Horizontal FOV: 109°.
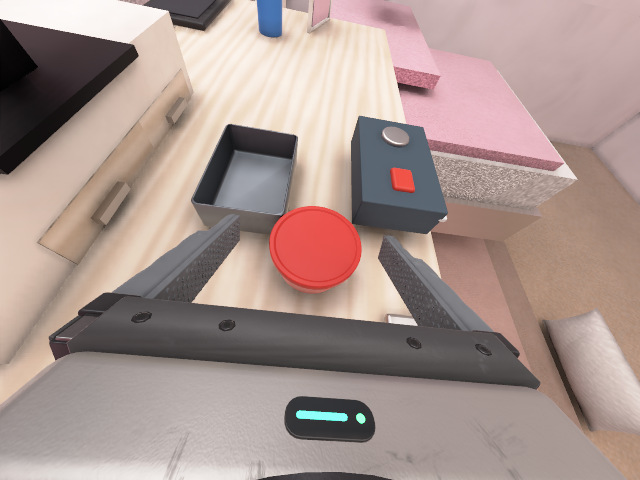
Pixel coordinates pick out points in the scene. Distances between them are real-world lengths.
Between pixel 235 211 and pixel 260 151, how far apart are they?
0.530 feet

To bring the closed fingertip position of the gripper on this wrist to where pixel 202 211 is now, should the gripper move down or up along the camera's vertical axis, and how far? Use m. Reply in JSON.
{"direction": "up", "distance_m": 0.032}

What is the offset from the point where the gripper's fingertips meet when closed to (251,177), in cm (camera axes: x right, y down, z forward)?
(-10.1, -9.7, 15.2)

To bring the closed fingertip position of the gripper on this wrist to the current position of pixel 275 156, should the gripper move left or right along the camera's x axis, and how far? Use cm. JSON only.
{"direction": "left", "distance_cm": 6.9}

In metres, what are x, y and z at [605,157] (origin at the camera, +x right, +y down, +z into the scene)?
(2.666, -0.770, 2.128)

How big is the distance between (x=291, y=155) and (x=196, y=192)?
17.4cm

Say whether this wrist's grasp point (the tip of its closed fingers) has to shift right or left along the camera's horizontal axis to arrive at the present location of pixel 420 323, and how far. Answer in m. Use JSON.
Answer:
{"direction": "right", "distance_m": 0.065}

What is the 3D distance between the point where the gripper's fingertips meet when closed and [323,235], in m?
0.06

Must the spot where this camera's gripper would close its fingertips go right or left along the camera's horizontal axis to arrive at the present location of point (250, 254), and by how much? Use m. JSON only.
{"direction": "left", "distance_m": 0.083}

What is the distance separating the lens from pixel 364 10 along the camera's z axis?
3.842 ft

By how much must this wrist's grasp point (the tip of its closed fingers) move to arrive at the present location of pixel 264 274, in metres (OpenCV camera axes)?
(-0.062, 0.045, 0.077)

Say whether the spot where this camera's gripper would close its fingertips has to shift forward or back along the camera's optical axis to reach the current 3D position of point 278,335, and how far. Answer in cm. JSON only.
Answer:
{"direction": "back", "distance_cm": 14.1}

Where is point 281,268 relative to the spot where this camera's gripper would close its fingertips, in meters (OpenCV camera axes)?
(-0.032, 0.031, 0.025)

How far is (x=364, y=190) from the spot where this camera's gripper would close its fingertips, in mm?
111

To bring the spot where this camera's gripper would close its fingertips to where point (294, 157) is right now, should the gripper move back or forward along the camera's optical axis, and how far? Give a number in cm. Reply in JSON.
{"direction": "forward", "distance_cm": 12.2}

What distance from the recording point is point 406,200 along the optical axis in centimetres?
28.1

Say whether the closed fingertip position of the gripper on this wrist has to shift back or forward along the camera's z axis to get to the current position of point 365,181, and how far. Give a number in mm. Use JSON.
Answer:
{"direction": "forward", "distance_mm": 80}

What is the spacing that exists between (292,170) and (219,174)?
0.365 feet

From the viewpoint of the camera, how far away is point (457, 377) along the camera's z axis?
2.54 inches

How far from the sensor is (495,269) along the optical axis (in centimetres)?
131.4
